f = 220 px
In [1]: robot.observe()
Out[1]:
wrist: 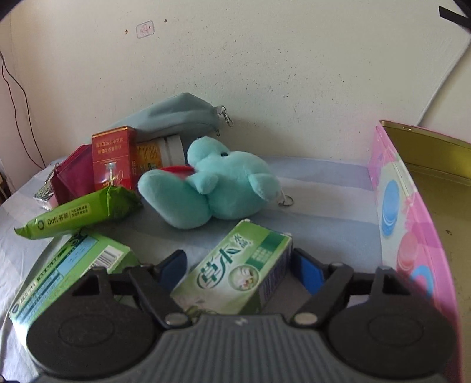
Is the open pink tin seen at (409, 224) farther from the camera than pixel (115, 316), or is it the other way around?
The open pink tin seen at (409, 224)

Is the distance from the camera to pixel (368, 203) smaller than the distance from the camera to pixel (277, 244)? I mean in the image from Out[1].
No

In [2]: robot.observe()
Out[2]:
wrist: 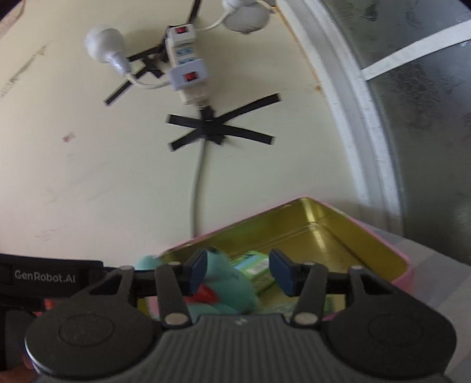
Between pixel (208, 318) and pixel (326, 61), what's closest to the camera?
Pixel (208, 318)

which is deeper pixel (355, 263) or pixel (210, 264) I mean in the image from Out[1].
Pixel (355, 263)

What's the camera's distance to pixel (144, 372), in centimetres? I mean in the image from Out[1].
3.5 cm

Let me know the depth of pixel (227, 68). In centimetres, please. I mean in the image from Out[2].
37.9 cm

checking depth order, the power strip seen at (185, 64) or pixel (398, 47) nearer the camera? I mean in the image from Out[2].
Pixel (398, 47)

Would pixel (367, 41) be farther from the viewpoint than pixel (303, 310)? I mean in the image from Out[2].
Yes

